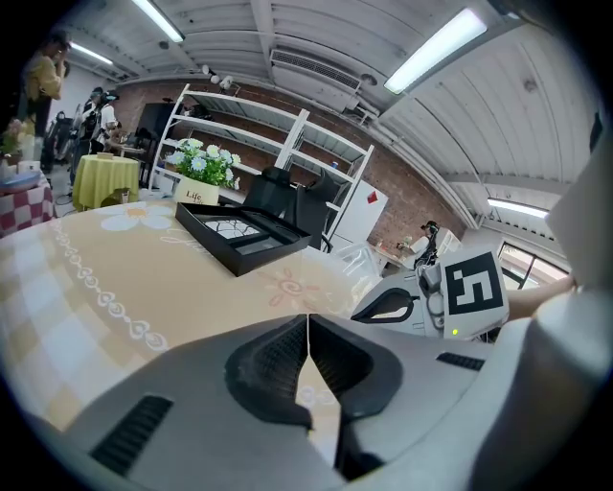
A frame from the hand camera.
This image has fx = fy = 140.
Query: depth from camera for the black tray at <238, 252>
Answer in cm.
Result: 18.9
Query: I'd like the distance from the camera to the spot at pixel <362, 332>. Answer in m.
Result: 0.071
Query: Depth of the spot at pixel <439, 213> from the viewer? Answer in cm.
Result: 260.0
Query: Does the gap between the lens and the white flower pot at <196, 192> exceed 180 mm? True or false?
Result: True.
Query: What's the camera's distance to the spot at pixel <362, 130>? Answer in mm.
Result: 2062
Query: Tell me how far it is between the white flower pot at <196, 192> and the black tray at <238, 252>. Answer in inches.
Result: 10.6
